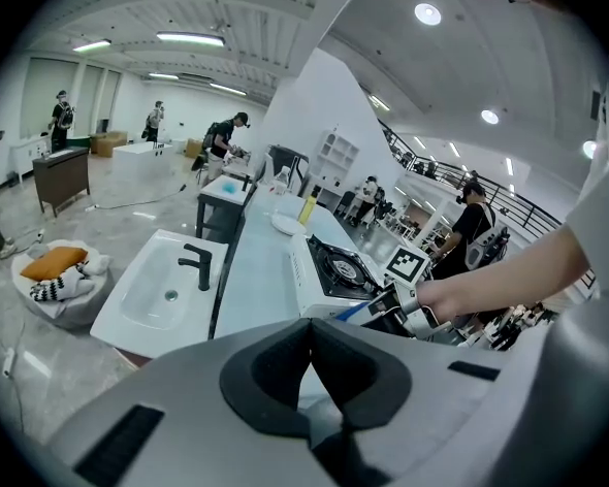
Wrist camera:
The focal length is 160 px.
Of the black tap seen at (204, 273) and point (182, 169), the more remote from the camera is point (182, 169).
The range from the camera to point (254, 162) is 2.64m.
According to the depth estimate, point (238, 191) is 1.54m from the camera.
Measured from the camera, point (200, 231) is 1.39m away.
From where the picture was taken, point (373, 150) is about 3.62m away.
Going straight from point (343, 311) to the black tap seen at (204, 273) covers 0.50m.
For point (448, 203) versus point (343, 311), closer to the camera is point (343, 311).
